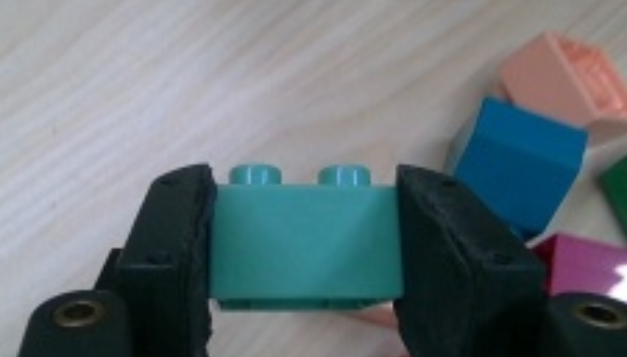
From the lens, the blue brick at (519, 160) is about 183 millimeters away.
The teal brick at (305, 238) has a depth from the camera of 103 millimeters.
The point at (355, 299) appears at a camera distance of 101 millimeters.
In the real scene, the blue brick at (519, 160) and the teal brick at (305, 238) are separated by 102 millimeters, point to point.
